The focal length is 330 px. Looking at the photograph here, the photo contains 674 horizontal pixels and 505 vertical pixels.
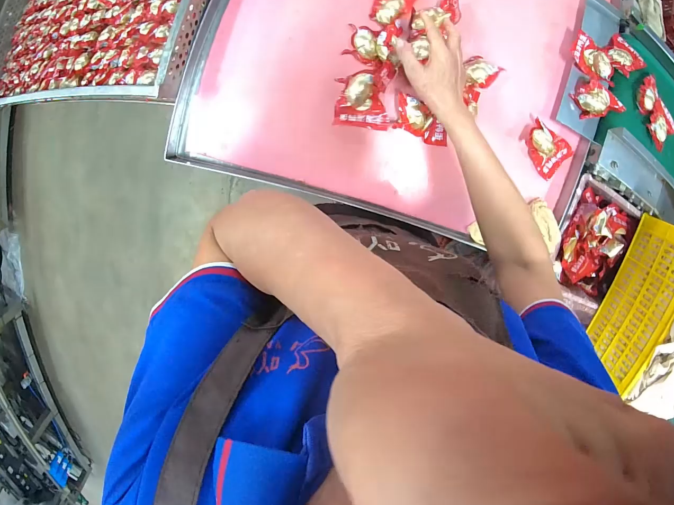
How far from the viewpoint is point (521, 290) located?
0.318m

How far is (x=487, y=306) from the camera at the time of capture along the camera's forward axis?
0.223m

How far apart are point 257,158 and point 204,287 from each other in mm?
432

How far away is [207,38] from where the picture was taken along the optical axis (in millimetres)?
515

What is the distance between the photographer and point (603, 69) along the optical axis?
0.400m

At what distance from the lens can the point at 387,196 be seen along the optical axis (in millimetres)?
615

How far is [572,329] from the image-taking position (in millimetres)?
232

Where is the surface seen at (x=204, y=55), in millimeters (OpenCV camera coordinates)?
(-273, -400, 530)

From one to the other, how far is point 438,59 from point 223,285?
1.225 ft

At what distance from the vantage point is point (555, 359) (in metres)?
0.194

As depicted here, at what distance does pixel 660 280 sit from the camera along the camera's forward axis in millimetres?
477

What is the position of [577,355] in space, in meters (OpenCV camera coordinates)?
(0.191, 0.079, 0.198)

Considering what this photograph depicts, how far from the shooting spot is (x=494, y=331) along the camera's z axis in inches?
7.97

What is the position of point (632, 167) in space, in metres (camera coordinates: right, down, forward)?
(0.622, -0.206, 0.466)
